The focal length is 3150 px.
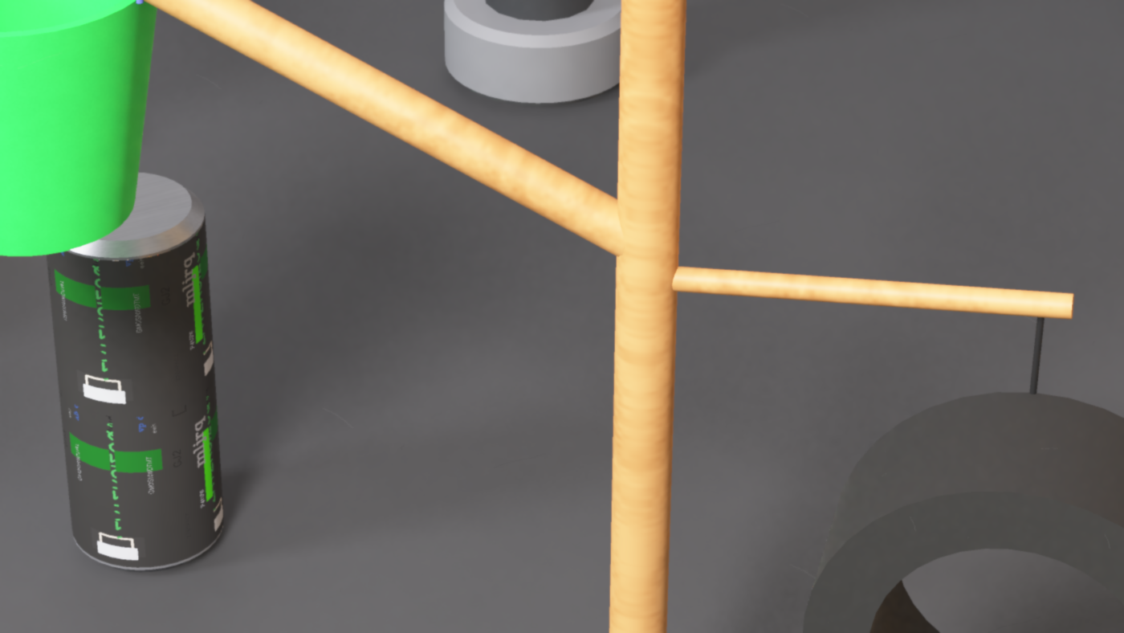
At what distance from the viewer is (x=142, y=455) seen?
3.485 ft

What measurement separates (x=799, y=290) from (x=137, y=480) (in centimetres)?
30.7

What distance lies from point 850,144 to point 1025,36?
135 millimetres

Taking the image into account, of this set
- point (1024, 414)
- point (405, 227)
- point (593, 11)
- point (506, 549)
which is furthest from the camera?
point (593, 11)

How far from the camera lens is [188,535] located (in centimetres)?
108.7

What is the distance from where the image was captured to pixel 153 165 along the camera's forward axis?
133.5cm

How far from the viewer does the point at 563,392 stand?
3.905ft

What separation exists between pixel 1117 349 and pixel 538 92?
0.966ft

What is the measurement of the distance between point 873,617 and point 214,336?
439 mm

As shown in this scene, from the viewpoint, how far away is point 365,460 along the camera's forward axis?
3.777ft

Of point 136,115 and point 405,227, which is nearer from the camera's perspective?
point 136,115

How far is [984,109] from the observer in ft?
4.532

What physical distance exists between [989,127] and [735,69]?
0.120 meters

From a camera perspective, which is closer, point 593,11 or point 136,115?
point 136,115

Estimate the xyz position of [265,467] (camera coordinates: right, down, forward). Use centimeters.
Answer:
(-10.8, 5.5, 114.7)

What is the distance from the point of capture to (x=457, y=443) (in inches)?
45.72

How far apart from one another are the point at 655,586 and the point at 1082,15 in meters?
0.627

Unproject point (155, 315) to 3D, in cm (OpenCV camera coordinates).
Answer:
(-13.4, 0.0, 103.5)

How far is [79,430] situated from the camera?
41.91 inches

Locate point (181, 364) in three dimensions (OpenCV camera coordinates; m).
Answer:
(-0.127, 0.016, 1.051)

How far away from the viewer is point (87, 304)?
1.032 m

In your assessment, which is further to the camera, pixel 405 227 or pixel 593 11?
pixel 593 11

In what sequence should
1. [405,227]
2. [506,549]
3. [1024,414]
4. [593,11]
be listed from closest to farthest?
[1024,414]
[506,549]
[405,227]
[593,11]
